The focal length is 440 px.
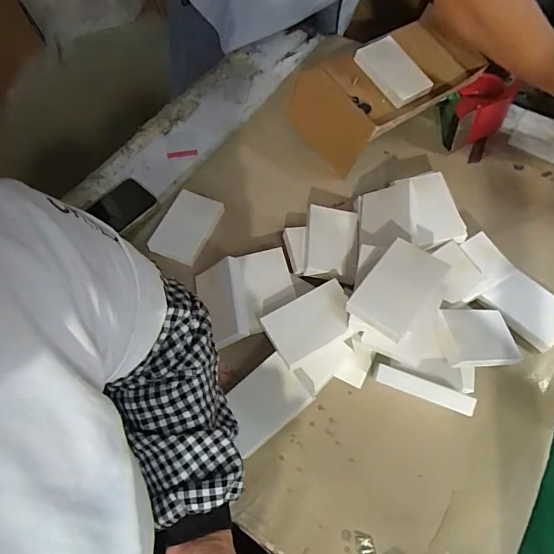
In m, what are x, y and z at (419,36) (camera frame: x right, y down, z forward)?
(0.244, -0.414, 0.760)

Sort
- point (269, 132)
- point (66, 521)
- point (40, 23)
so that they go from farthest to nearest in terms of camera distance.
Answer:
point (40, 23)
point (269, 132)
point (66, 521)

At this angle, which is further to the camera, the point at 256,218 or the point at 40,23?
the point at 40,23

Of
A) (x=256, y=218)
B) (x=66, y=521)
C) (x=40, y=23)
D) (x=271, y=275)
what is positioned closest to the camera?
(x=66, y=521)

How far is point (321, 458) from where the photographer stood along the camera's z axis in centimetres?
53.5

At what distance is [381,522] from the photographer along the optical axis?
0.503 m

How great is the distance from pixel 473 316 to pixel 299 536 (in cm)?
33.8

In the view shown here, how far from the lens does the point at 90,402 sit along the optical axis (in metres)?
0.220

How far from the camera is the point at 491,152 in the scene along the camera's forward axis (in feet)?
2.461

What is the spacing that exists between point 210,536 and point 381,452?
26.6 centimetres

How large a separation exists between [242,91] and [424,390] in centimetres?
62.2

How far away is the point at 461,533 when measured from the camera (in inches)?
19.56

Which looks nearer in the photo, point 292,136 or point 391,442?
point 391,442

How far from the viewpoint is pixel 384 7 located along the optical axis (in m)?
1.537

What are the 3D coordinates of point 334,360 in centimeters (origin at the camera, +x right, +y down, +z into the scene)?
(7.0, 10.2, 54.2)

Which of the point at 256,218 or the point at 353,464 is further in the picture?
the point at 256,218

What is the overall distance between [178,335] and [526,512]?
44.9 cm

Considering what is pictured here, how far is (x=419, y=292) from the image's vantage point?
51.0 cm

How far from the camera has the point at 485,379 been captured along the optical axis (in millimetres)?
570

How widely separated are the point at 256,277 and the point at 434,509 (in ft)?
1.154

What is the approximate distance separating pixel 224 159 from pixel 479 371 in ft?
1.687

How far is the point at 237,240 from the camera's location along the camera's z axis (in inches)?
26.74

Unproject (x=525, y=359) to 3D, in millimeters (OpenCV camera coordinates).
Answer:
(328, 109, 584)
